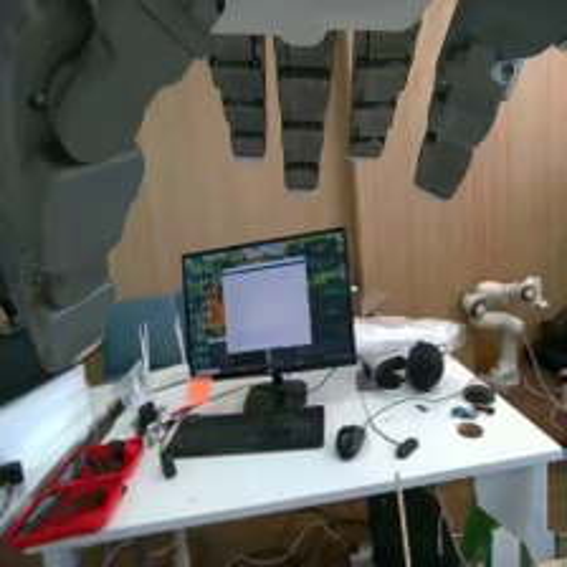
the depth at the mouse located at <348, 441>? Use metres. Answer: 0.842
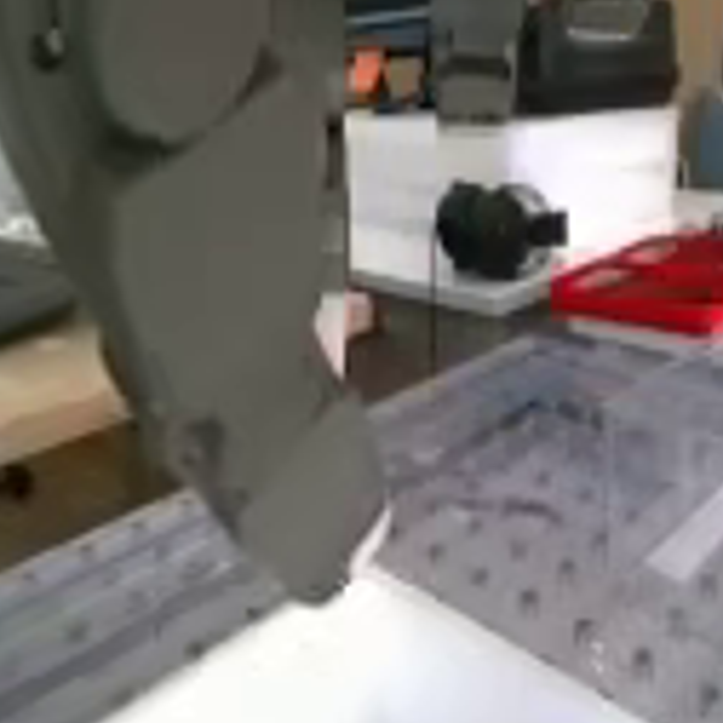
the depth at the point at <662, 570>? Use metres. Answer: 0.301
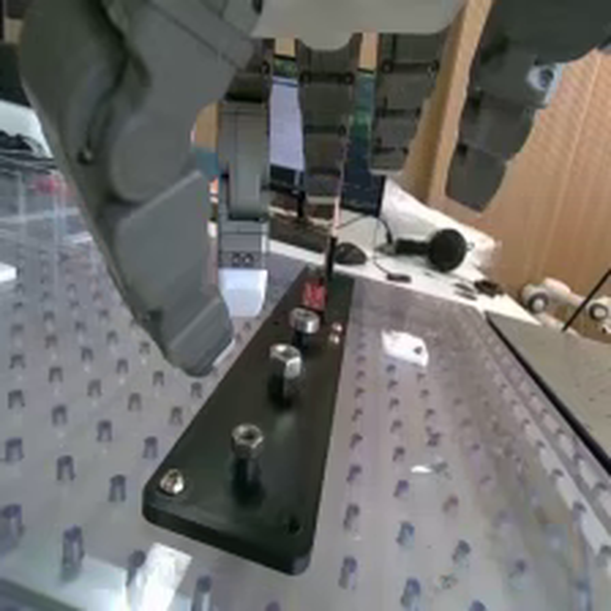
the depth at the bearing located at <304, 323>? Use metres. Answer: 0.288
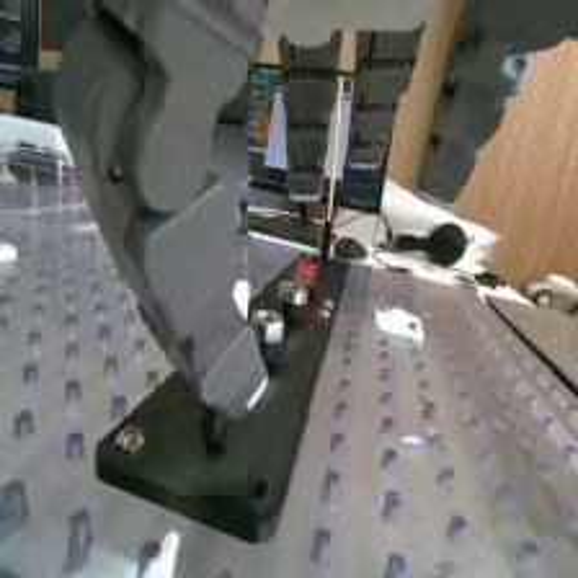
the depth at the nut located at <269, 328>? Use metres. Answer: 0.201
